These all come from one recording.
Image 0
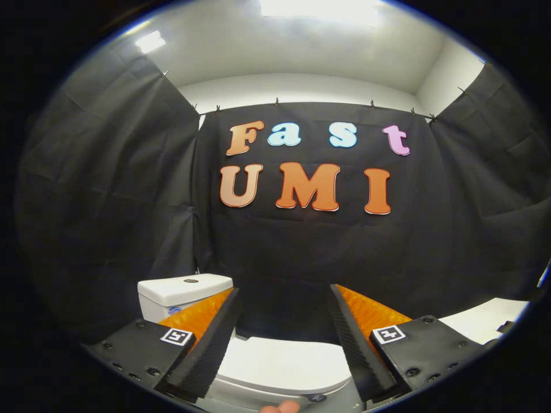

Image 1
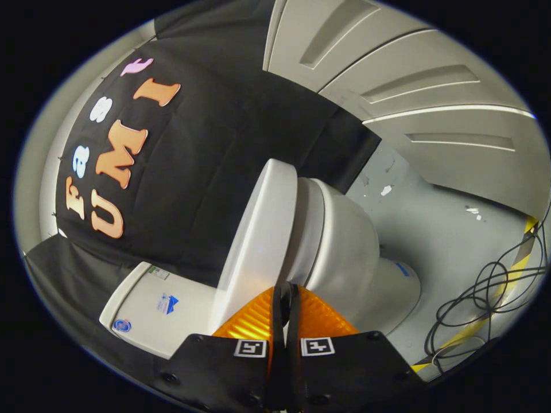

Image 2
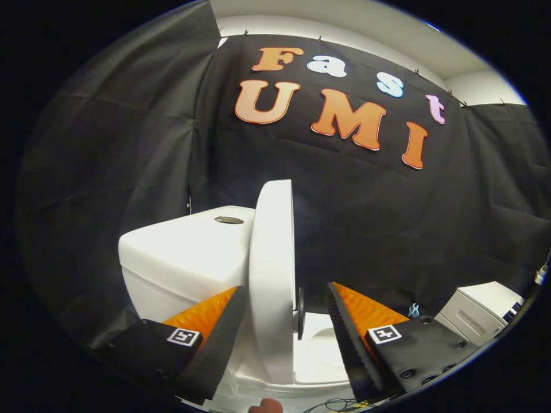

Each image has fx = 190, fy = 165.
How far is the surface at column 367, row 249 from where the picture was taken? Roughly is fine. 97 cm.
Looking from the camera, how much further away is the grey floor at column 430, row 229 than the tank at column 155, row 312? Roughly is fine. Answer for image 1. 6 cm.
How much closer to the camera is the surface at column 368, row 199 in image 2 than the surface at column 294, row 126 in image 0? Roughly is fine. 41 cm.
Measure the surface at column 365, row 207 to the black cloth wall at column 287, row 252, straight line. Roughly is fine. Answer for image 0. 59 cm.
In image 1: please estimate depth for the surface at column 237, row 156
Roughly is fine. 93 cm.
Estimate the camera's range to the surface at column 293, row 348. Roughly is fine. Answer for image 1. 6 cm.
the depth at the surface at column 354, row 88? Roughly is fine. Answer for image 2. 83 cm.
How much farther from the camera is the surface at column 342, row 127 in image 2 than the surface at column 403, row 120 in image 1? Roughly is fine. 65 cm.
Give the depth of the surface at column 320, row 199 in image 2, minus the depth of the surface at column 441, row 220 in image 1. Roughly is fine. 58 cm.
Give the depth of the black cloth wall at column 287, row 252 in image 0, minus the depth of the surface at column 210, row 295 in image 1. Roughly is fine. 62 cm.
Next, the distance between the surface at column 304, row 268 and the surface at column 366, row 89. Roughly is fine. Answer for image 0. 249 cm.
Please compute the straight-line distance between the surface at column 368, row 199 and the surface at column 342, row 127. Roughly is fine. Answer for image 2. 47 cm.
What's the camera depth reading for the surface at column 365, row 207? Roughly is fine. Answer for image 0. 107 cm.
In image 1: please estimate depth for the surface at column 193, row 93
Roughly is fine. 78 cm.
